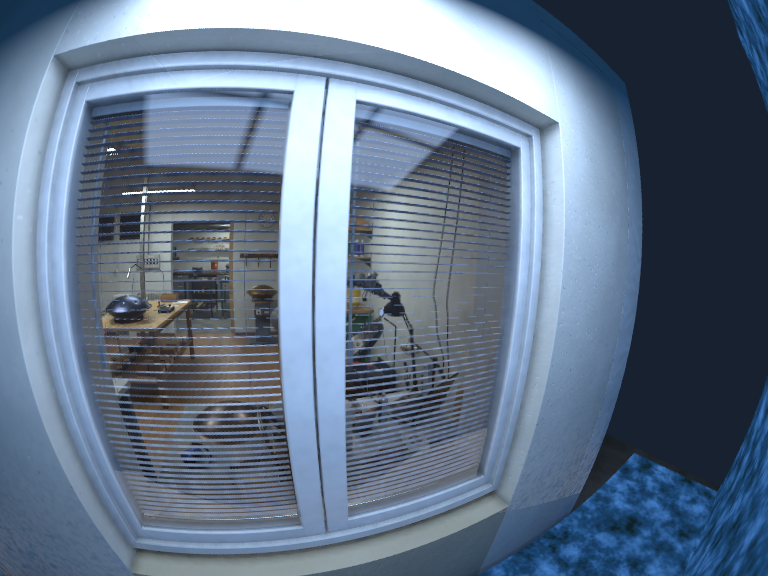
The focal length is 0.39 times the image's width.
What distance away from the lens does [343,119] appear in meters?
0.569

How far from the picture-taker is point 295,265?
0.575 metres

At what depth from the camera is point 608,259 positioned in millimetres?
873

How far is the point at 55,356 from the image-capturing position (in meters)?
0.354

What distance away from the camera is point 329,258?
0.600 m

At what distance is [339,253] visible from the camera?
607mm

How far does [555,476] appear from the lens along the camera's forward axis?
969 mm

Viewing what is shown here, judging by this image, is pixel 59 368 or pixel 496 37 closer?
pixel 59 368

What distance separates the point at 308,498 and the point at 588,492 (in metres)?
2.060

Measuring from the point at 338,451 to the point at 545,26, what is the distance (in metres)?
1.493

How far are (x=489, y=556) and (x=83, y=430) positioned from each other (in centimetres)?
157.9

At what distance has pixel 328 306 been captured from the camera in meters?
0.612

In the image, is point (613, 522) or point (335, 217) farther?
point (613, 522)

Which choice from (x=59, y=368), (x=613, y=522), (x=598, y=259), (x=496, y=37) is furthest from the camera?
(x=613, y=522)

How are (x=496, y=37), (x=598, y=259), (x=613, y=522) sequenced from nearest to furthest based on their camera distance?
(x=496, y=37) < (x=598, y=259) < (x=613, y=522)

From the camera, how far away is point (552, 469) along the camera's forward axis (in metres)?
0.939

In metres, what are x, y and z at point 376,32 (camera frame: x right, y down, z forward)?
(-0.016, -0.533, 0.466)

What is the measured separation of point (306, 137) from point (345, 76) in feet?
0.562

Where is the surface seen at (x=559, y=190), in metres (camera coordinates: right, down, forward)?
(0.513, -0.285, 0.740)

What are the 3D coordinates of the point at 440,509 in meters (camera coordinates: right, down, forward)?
(0.193, 0.758, 0.818)

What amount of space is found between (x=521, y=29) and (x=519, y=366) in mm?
1077

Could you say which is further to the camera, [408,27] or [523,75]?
[523,75]

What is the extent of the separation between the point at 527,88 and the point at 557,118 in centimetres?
14.2
